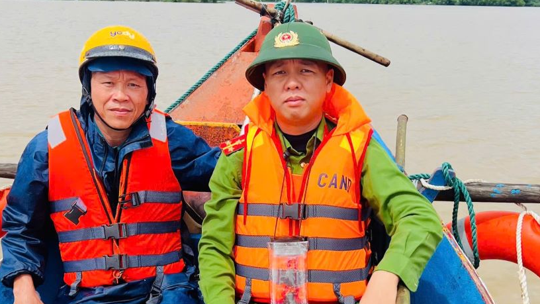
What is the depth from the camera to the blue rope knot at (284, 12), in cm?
558.2
